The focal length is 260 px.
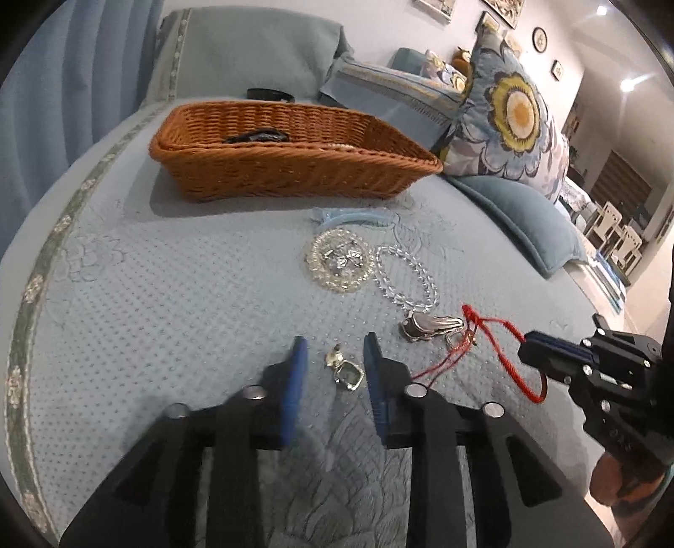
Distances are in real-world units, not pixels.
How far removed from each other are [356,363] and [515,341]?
0.15m

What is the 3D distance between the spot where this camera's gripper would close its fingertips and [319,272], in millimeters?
64

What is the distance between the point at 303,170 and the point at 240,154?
6.2cm

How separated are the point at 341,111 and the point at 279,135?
0.18 m

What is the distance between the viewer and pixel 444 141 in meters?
0.47

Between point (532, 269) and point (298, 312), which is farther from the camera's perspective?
point (532, 269)

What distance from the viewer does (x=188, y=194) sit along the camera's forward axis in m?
0.20

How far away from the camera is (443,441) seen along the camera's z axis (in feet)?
0.18

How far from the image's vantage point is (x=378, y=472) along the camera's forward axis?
0.10 m

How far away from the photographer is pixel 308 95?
0.90m

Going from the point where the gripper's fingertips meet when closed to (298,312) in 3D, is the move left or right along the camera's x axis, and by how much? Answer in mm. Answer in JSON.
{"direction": "left", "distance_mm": 22}

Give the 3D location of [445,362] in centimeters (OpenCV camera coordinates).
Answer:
(7.1, 5.4, 15.1)

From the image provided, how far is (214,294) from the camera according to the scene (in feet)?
0.48

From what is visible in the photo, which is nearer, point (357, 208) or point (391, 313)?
point (391, 313)

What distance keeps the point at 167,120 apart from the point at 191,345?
22.6 cm

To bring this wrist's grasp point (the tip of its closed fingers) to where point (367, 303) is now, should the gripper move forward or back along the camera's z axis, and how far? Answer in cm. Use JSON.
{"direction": "forward", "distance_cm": 4.1}

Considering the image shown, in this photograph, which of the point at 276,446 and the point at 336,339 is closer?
the point at 276,446

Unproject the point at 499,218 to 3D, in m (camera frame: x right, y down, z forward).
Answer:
(0.315, -0.116, 0.419)

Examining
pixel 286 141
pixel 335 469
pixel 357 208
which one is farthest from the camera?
pixel 357 208

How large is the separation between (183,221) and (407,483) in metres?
0.24

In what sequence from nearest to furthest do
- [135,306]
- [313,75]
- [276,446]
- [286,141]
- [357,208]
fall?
1. [276,446]
2. [135,306]
3. [286,141]
4. [357,208]
5. [313,75]

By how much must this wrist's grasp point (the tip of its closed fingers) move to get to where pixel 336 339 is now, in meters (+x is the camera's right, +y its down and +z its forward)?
(0.000, 0.000, 0.016)

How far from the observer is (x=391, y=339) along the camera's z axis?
15.6cm

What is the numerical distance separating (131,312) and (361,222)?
0.660 ft

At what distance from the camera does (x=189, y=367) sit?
0.366 ft

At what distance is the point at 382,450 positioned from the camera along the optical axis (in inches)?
4.25

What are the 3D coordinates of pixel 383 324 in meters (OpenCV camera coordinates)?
(0.030, 0.029, 0.162)
